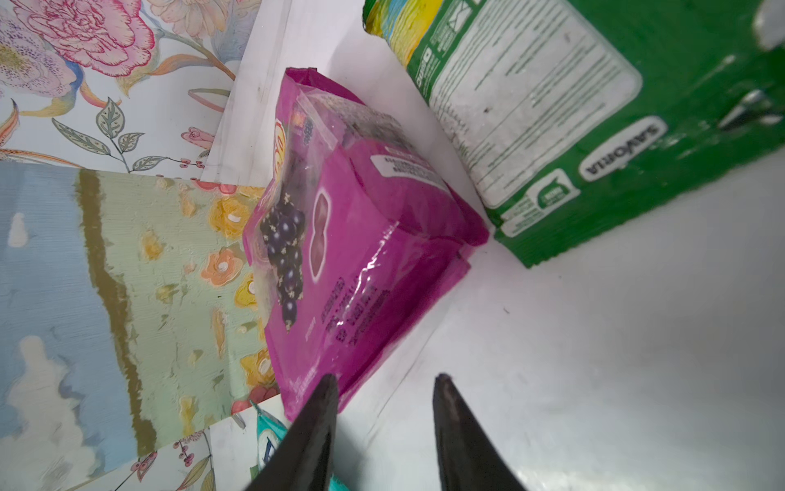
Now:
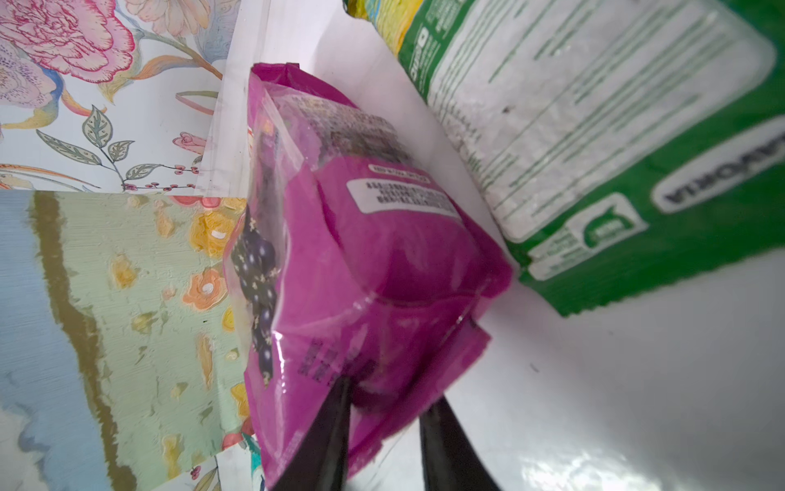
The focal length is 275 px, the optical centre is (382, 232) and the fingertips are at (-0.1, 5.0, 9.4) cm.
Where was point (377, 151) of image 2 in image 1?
[389, 138]
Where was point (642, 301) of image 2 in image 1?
[580, 251]
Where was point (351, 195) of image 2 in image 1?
[373, 165]
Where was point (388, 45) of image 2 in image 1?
[398, 58]
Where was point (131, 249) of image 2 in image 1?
[158, 226]
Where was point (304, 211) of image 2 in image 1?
[339, 178]
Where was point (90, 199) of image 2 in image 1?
[125, 179]
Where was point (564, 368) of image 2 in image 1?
[528, 307]
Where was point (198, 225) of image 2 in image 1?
[216, 208]
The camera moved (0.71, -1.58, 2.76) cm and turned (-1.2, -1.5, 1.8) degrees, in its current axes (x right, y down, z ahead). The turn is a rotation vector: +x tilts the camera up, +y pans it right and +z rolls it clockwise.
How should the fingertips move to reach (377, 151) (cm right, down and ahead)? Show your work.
Same point in image 1: (389, 138)
Lens distortion: small, but non-square pixels can throw off triangulation
Depth by eye ≈ 10.0 cm
Right of the camera = (x − centre x) × depth / focal length = (377 − 382) × 10.0 / 275 = -0.2 cm
Down from the camera = (y − centre y) × depth / focal length = (151 − 232) × 10.0 / 275 = -2.9 cm
From the fingertips = (right, down, depth) − fingertips = (-0.2, -2.9, 10.0) − (-0.1, 5.0, 9.4) = (-0.1, -7.9, 0.6) cm
If I closed now, would that point be between the fingertips? no
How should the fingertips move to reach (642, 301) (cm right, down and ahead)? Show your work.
Same point in image 1: (580, 251)
Lens distortion: small
With the camera's turn undone = (580, 251) rotated by (1.2, 1.5, -1.8) degrees = (591, 239)
Shift in y = 239 − 301 = -62 px
Pixels from centre = 239 − 232 = 7 px
Depth = (focal length × move down − pixels from centre × move ahead) / shift = (275 × (-1.58) − 7 × 2.76) / (-62) = (-434.5 − 19.32) / (-62) = -453.82 / (-62) = 7.3 cm
Right of the camera = (x − centre x) × depth / focal length = (642 − 382) × 7.3 / 275 = 6.9 cm
Down from the camera = (y − centre y) × depth / focal length = (301 − 232) × 7.3 / 275 = 1.8 cm
From the fingertips = (right, down, depth) − fingertips = (6.9, 1.8, 7.3) − (-0.1, 5.0, 9.4) = (7.0, -3.2, -2.1) cm
If I closed now, would that point be between the fingertips? no
